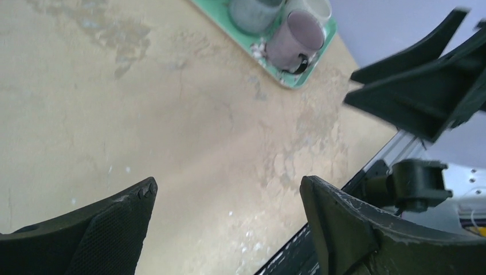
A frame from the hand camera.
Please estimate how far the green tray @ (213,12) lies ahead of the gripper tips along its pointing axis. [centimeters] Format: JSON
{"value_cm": 43.1}
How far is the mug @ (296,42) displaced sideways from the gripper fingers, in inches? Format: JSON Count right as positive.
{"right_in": 3.8}
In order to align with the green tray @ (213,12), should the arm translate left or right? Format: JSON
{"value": "left"}
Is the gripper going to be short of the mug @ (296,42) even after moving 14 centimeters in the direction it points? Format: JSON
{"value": true}
